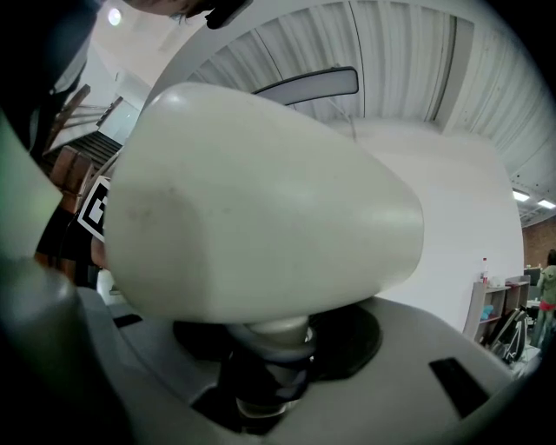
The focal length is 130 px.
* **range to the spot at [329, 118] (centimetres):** 118.8
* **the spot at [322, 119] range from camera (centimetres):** 122.2
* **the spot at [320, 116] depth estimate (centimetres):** 119.9
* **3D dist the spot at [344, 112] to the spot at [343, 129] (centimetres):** 20.8
